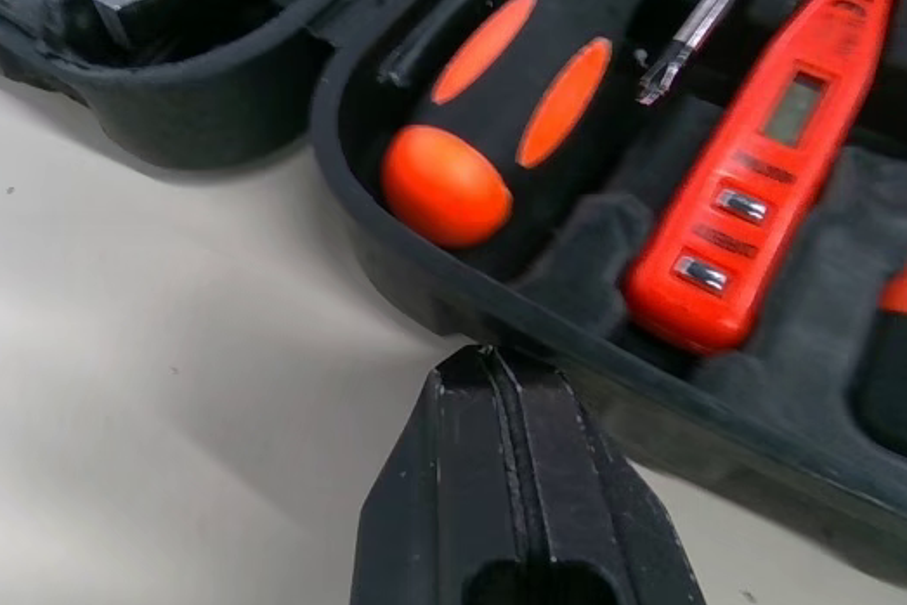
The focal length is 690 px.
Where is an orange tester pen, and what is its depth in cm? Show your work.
Location: (762, 160)
Edge pixels: (732, 102), (837, 154)
Apparent span = √((837 − 732)² + (154 − 102)²) = 117 px
Physical span ≈ 1.7 cm
Depth = focal length × physical span ÷ apparent span = 690 × 1.7 ÷ 117 = 10.0 cm
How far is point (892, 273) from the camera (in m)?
0.094
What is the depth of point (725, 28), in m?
0.119
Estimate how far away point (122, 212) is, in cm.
12.0
